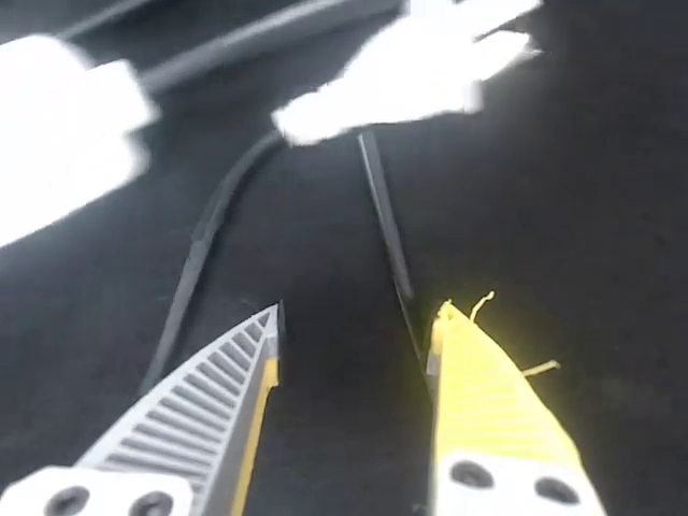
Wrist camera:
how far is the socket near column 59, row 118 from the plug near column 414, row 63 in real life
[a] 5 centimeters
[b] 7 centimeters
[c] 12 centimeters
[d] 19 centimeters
b
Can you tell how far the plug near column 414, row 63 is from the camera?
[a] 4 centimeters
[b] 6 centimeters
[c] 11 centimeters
c
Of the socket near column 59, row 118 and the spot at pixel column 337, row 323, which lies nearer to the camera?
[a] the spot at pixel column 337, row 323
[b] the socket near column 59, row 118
b
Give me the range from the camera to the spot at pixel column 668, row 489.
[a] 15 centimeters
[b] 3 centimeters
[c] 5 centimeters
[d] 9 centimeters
a
